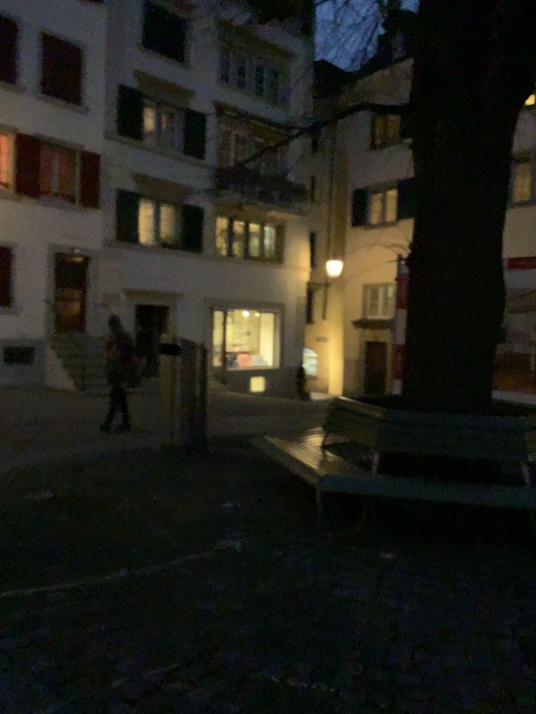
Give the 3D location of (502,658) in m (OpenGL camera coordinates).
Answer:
(0.89, -1.16, -2.26)

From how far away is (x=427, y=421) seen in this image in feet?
12.4

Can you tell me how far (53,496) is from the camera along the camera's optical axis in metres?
4.11

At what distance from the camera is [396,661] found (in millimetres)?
2195

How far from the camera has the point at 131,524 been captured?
3.61 metres

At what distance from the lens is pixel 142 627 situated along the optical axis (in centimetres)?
235

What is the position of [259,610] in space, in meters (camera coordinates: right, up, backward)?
(-0.03, -1.12, -2.56)

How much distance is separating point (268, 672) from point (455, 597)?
1080 mm

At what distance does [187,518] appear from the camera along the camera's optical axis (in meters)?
3.74

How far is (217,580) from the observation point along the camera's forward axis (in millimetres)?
2867

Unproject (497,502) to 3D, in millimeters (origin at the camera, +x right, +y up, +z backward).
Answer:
(1312, -872, -3420)

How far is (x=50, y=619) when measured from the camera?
93.3 inches

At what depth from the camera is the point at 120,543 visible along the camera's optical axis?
3285 millimetres

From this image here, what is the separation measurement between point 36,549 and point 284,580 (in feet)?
4.31
